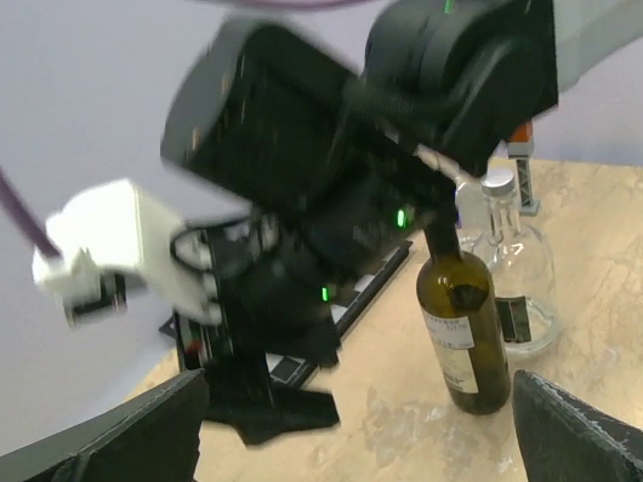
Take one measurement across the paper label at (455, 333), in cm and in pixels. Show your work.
Physical size: about 4.3 cm
Endpoints: (428, 328), (472, 336)
Size in the image = sqrt((472 - 428)^2 + (336 - 328)^2) = 45 px
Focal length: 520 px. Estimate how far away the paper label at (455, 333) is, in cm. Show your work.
Distance = focal length * physical size / size in the image = 520 * 4.3 / 45 = 49.7 cm
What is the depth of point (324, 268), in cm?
24.8
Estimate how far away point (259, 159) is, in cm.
19.7
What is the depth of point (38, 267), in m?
0.211
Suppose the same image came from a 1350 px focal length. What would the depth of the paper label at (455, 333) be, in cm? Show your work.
Distance = focal length * physical size / size in the image = 1350 * 4.3 / 45 = 129.0 cm
